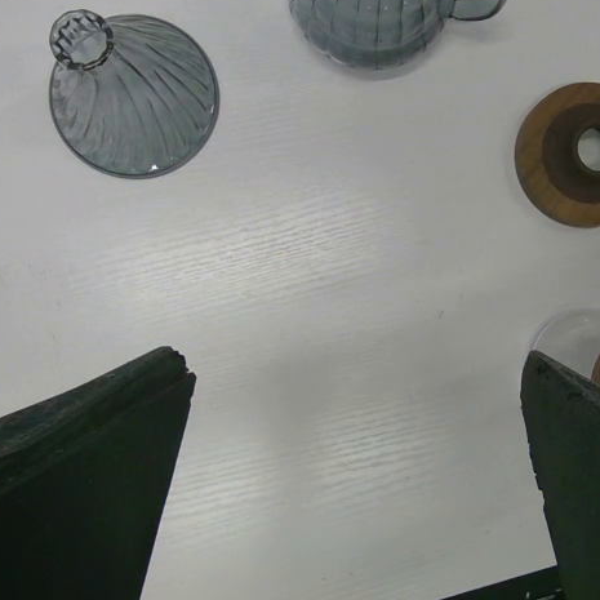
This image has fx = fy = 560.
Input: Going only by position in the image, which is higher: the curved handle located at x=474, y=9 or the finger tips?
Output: the curved handle located at x=474, y=9
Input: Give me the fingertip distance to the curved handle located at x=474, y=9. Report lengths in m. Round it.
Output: 0.33 metres
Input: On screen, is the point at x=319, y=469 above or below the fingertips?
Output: below
